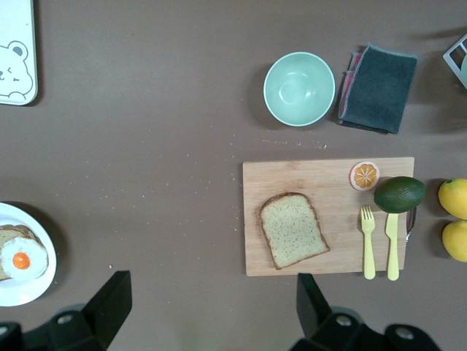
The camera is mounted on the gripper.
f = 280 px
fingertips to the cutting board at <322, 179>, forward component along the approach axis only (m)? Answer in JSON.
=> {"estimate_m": 0.379}
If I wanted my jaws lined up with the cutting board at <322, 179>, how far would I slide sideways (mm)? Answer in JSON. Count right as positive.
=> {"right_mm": 181}
